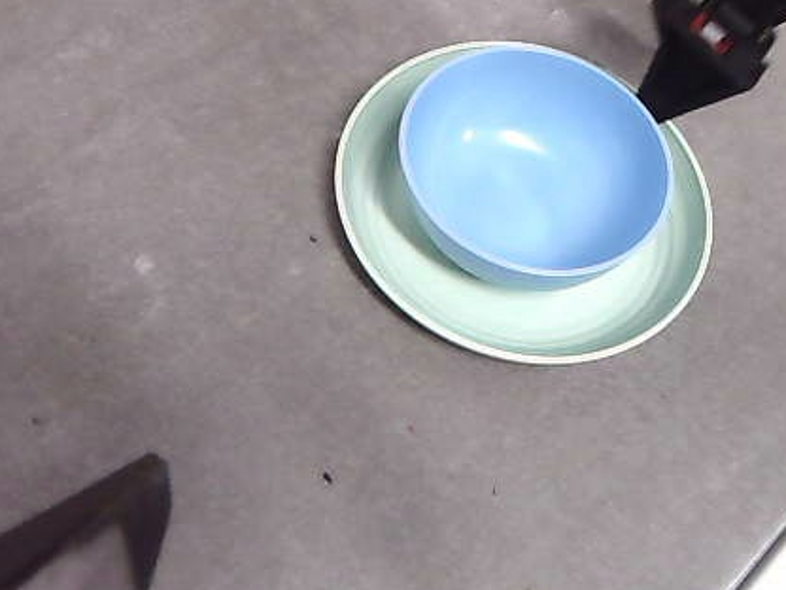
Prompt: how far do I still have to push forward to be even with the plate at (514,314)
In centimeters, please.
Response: 28.8 cm

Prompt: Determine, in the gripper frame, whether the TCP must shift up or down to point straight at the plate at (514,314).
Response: down

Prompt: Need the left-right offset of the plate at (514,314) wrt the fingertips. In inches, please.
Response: right: 0.4 in

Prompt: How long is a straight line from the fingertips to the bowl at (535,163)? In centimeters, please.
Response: 36.4 cm

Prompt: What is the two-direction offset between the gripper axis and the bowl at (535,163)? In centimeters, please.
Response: right: 2.4 cm, down: 4.1 cm

